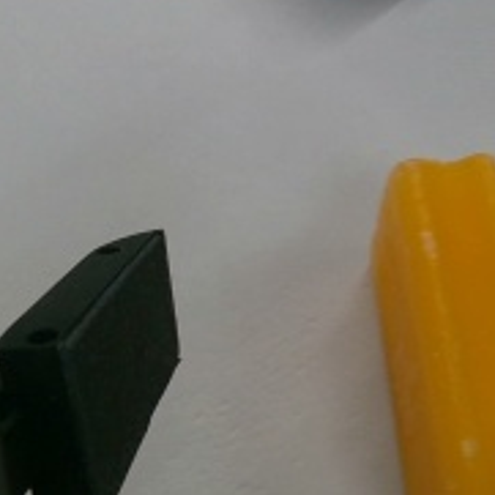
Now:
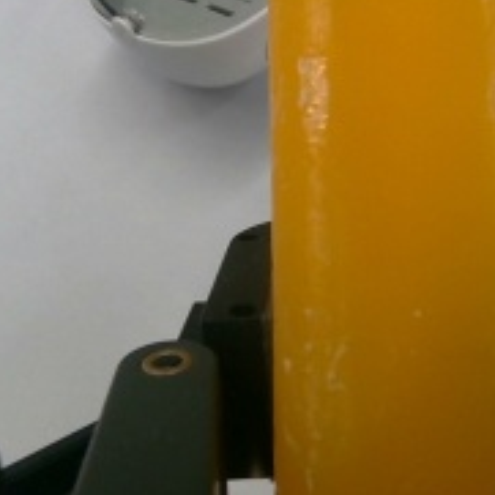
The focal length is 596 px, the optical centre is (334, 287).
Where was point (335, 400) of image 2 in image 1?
moved
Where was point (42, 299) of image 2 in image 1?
[138, 103]
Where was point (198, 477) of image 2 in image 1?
on the gripper
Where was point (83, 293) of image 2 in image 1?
[176, 104]
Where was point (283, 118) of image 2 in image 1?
moved
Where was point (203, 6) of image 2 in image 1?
out of view
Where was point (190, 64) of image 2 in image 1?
out of view
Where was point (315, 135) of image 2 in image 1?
moved
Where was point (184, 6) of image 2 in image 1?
out of view
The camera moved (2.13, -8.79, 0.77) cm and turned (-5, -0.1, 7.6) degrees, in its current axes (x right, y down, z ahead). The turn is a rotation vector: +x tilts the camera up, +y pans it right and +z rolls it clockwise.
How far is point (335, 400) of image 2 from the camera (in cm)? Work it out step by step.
Same point in image 1: it moved, so can't triangulate
Depth: about 7.1 cm
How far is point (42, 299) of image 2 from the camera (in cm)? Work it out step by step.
Same point in image 1: (138, 103)
Lens distortion: small
With the camera's turn undone = (138, 103) rotated by (5, 0.1, -7.6) degrees = (107, 73)
Disparity in y = 73 - 299 = -226 px
Pixels from centre = 73 - 287 = -214 px
Depth = (focal length * move down - pixels from centre * move ahead) / disparity = (596 * (-8.79) - (-214) * 0.77) / (-226) = (-5238.84 - (-164.78)) / (-226) = -5074.06 / (-226) = 22.5 cm
